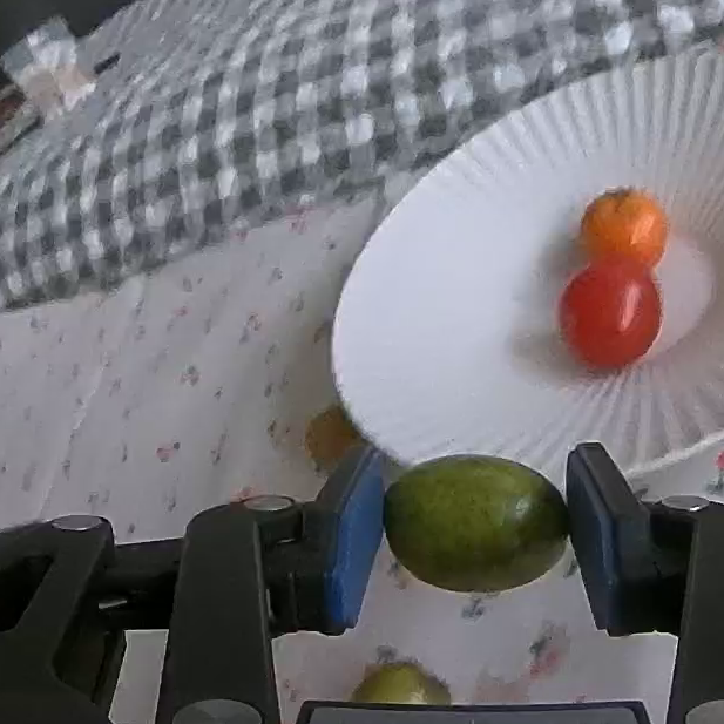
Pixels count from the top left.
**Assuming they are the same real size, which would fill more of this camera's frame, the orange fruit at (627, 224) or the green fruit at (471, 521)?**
the green fruit

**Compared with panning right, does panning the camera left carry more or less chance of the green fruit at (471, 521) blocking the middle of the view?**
less

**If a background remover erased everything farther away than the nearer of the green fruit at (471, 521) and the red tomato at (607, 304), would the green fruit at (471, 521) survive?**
yes

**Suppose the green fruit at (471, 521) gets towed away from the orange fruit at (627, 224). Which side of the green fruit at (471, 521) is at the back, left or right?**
right

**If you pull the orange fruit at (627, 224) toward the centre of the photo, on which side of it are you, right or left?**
left

